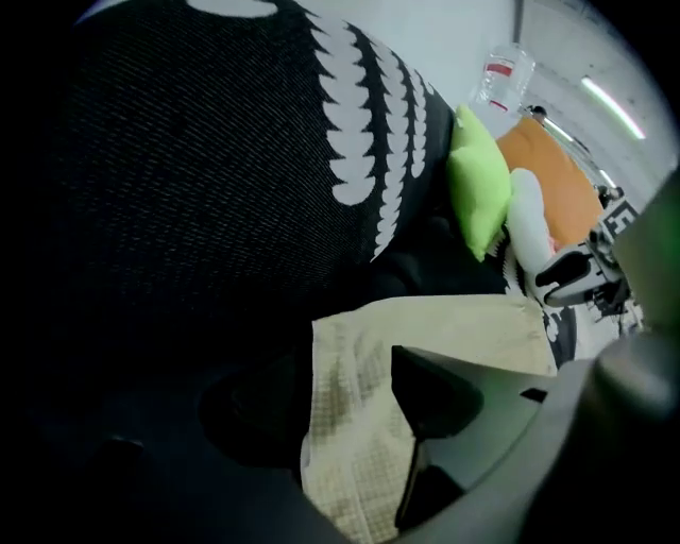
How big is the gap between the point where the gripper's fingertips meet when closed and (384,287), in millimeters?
105

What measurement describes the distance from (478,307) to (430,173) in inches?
8.63

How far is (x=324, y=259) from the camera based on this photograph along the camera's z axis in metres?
0.127

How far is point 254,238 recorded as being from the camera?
0.251 ft

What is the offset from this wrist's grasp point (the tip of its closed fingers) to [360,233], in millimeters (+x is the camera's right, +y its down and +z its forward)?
(10, -90, 39)

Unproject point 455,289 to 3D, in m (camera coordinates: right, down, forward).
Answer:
(0.168, 0.026, 0.209)

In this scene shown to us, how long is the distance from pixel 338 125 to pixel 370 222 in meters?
0.091

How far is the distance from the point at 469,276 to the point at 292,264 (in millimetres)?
271

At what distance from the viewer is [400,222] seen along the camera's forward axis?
210 mm

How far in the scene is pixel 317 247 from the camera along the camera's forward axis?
0.114 meters

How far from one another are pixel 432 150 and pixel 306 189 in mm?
233

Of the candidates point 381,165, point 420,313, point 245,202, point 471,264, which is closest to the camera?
point 245,202

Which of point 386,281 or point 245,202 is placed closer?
point 245,202

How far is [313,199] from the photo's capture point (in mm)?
92

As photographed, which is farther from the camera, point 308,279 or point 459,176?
point 459,176

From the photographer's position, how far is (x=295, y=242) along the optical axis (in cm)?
9.8

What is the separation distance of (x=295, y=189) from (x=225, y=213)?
1.50 inches

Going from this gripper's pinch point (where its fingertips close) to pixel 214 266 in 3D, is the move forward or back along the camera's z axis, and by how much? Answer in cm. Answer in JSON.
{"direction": "back", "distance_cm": 4.4}

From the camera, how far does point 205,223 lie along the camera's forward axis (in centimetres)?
5.6

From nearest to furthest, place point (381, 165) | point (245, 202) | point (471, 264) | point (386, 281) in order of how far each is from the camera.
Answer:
point (245, 202) < point (381, 165) < point (386, 281) < point (471, 264)

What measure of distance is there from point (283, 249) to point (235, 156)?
0.055 meters

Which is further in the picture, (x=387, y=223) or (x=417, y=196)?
(x=417, y=196)

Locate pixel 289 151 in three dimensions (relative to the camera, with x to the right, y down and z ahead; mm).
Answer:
(-26, -61, 67)

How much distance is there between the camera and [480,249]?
25.5cm

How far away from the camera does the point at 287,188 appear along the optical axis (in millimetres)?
76

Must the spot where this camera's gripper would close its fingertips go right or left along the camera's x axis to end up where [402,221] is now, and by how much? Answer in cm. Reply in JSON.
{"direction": "right", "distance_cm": 7.7}

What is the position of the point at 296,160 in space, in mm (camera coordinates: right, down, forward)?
(-24, -58, 72)
